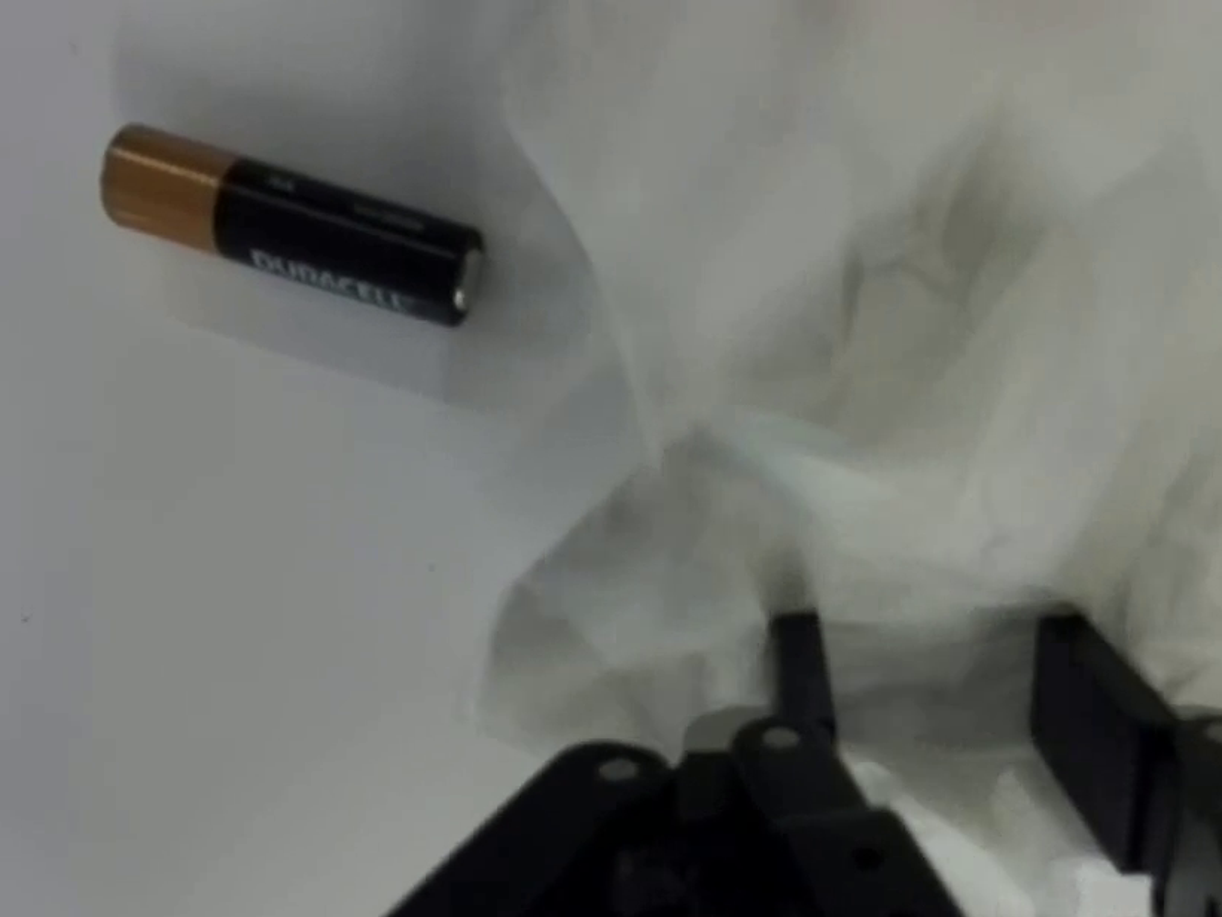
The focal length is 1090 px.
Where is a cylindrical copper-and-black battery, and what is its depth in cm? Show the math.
Position in the image: (360, 247)
Edge pixels: (103, 166), (475, 283)
Size in pixels = √((475 − 103)² + (283 − 166)²) = 390 px
Physical size ≈ 4.8 cm
Depth = focal length × physical size ÷ size in pixels = 1090 × 4.8 ÷ 390 = 13.4 cm
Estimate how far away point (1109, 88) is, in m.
0.134
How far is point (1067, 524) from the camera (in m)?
0.150
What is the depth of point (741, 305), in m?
0.146
